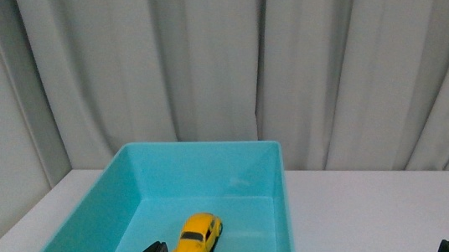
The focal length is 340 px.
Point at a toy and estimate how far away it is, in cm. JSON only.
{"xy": [202, 229], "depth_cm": 41.8}
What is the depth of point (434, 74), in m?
0.54
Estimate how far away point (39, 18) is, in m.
0.48
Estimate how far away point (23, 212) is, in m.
0.53
